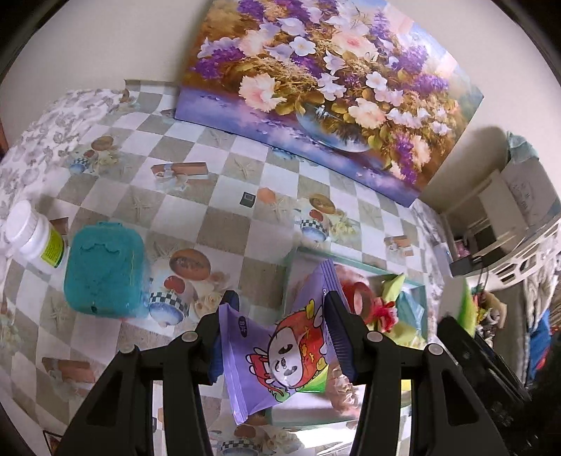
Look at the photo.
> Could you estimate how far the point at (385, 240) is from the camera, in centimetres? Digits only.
40.7
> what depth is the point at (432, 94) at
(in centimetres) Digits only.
28.2
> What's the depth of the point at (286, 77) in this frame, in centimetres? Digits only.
30.1
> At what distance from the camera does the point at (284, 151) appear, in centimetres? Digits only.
41.2
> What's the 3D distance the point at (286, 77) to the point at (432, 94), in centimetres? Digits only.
30.9
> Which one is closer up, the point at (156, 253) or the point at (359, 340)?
point at (359, 340)
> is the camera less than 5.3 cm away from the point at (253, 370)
no
